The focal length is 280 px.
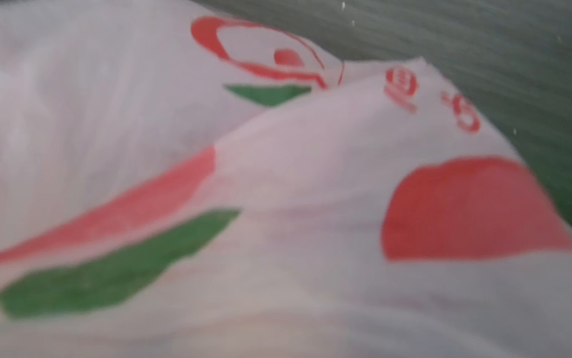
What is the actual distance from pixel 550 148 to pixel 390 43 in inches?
4.41

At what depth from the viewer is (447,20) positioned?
17.6 cm

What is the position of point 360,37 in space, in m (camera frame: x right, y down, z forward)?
(0.046, -0.083, 0.174)

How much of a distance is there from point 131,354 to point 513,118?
0.220 metres

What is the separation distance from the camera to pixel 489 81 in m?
0.178

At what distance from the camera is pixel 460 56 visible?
0.177m

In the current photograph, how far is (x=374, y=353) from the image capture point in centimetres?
7.8

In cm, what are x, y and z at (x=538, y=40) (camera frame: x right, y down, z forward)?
(15.5, -8.0, 17.8)

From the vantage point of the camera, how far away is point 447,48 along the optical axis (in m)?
0.176

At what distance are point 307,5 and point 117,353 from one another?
186 mm

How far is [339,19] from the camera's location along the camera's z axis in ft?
0.570

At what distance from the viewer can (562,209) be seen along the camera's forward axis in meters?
0.182

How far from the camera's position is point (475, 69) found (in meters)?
0.177

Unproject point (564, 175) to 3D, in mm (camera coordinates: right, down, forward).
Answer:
(166, -3, 181)

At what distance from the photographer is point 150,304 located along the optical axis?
9.4 cm
